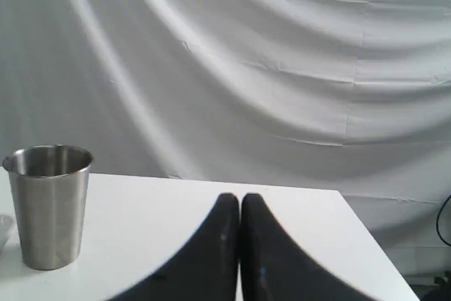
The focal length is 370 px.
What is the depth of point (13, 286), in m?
0.39
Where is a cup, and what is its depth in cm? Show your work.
Location: (47, 168)
Opposite edges: (44, 145), (69, 263)
Size in pixels = √((69 − 44)² + (263 − 145)²) = 121 px
True size ≈ 14.0 cm
Distance = focal length × true size / size in pixels = 370 × 14.0 / 121 = 42.8 cm
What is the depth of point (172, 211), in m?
0.58
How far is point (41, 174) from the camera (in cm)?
44.4
